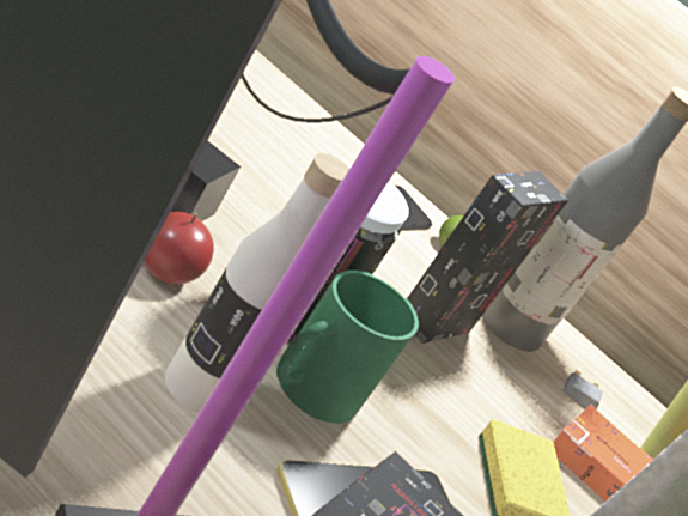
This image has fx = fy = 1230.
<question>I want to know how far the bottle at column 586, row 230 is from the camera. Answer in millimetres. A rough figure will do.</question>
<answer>Maybe 1182 mm.</answer>
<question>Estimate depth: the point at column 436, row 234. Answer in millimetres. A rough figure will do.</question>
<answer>Approximately 1363 mm.</answer>
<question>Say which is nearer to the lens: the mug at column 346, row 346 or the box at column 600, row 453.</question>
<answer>the mug</answer>
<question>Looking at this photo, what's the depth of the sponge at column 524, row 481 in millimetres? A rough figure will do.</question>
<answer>Around 1053 mm.</answer>
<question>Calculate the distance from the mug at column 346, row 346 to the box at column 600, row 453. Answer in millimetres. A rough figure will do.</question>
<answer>About 301 mm.</answer>
